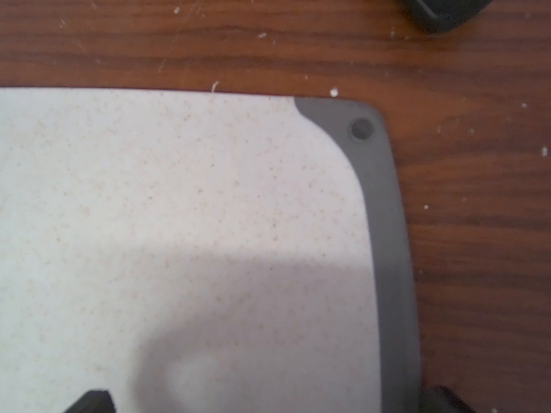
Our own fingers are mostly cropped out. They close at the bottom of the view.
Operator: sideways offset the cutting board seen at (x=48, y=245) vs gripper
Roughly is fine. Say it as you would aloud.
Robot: Eighty millimetres left
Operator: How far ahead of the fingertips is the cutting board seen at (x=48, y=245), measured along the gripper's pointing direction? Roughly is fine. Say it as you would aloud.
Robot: Forty millimetres
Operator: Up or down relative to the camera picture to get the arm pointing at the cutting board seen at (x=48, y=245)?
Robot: Up
